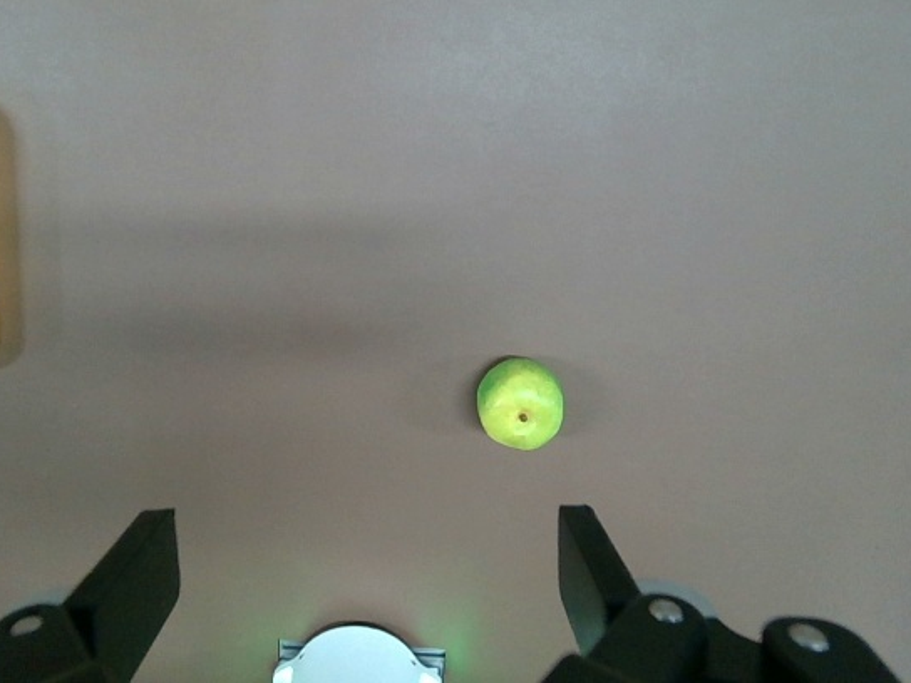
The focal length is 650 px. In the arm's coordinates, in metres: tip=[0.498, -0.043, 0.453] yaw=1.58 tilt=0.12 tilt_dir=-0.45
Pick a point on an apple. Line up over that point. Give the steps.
Apple: pixel (518, 402)
Spot straight below the gripper: (420, 238)
Offset right in the image ~ 0.089 m
Offset up in the image ~ -0.142 m
Image right, in the arm's axes = (cos(yaw), sin(yaw)) = (cos(1.58), sin(1.58)) = (-0.009, 1.000)
Image up, in the arm's axes = (-sin(yaw), cos(yaw)) = (-1.000, -0.009)
Move = offset right * image right + offset up * image up = 0.089 * (-0.009, 1.000) + (-0.142) * (-1.000, -0.009) = (0.141, 0.090) m
New position = tip + move = (0.498, -0.043) + (0.141, 0.090) = (0.639, 0.047) m
Distance to move = sqrt(0.141**2 + 0.090**2) = 0.167 m
Lined up before moving (within 0.02 m)? 0.167 >= 0.02, so no
